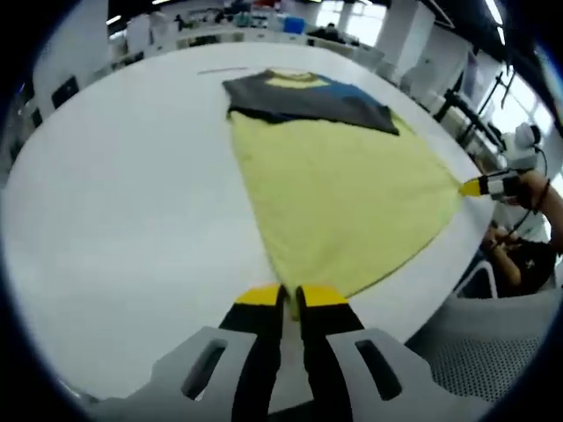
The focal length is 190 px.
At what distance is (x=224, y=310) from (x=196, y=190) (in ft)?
0.34

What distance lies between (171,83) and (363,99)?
0.43 meters

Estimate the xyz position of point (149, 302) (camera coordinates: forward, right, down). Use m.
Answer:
(0.094, -0.100, 0.070)

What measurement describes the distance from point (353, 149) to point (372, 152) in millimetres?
31

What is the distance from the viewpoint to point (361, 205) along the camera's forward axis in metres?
0.17

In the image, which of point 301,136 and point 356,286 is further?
point 301,136

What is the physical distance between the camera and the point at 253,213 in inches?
5.89

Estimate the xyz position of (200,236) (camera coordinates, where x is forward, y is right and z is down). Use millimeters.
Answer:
(131, -67, 23)

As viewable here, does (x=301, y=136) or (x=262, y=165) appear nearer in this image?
(x=262, y=165)

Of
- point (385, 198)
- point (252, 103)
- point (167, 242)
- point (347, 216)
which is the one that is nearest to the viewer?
point (167, 242)

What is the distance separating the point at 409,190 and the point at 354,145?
0.09m

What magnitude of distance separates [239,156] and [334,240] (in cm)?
12.2

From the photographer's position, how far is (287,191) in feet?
0.55

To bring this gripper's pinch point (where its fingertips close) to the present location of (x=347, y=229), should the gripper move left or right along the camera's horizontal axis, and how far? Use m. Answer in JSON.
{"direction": "right", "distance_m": 0.054}

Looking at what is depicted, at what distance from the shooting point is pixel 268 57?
0.46 m

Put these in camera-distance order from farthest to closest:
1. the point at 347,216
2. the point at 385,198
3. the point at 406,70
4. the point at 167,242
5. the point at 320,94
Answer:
the point at 406,70 → the point at 320,94 → the point at 385,198 → the point at 347,216 → the point at 167,242

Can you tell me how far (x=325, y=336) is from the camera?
2.37 inches

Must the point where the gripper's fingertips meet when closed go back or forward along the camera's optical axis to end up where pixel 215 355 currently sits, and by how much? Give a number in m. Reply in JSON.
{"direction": "back", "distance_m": 0.077}

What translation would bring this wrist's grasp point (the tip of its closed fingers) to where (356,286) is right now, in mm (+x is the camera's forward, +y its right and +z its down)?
(4, 55, 11)

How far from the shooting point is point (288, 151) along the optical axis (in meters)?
0.20

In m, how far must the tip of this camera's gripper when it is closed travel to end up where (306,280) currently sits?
0.02

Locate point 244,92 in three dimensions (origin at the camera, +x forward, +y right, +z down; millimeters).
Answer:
(260, -71, -186)

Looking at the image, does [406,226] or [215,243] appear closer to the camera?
[215,243]

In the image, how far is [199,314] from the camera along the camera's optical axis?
10.0 cm

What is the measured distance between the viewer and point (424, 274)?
14.1cm

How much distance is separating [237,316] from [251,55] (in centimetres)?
68.2

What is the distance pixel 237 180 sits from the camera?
0.17 m
